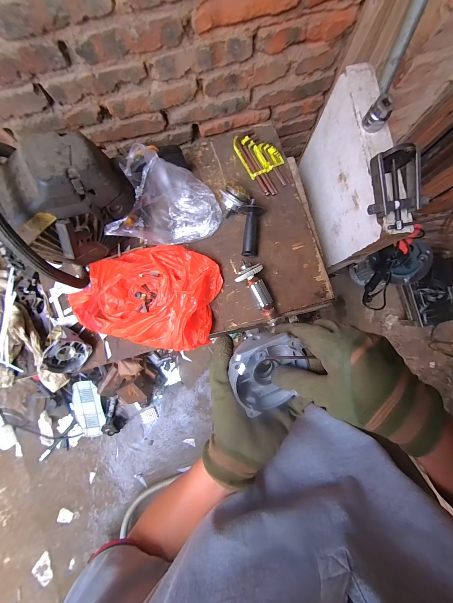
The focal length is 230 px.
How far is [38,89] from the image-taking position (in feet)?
1.703

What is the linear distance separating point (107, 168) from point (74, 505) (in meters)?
1.863

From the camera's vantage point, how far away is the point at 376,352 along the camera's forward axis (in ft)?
0.657

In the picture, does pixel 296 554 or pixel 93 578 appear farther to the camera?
pixel 93 578

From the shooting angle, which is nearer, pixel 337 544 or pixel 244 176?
pixel 337 544

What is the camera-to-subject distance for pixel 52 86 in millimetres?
518

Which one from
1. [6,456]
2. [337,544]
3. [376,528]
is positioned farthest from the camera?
[6,456]

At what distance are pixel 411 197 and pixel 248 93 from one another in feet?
1.722

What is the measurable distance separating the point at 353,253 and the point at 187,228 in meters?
0.397

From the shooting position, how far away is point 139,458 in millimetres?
1358

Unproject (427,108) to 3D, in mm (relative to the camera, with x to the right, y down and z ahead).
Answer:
(519, -500, 596)

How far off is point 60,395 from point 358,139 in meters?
1.736

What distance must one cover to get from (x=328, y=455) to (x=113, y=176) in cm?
59.6

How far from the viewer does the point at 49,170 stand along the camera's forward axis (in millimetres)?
386

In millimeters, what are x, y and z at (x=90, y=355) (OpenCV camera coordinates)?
(-331, 131, 559)

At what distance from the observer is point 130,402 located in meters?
1.352

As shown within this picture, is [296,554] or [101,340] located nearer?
[296,554]

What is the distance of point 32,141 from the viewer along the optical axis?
393 mm

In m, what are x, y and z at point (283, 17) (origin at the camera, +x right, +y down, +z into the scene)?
(0.122, -0.611, 0.496)

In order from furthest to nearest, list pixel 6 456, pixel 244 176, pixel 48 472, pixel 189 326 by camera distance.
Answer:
pixel 6 456 → pixel 48 472 → pixel 244 176 → pixel 189 326

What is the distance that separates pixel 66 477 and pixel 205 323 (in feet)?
5.269

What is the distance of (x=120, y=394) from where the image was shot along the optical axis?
1.312 m

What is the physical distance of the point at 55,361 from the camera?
0.522m
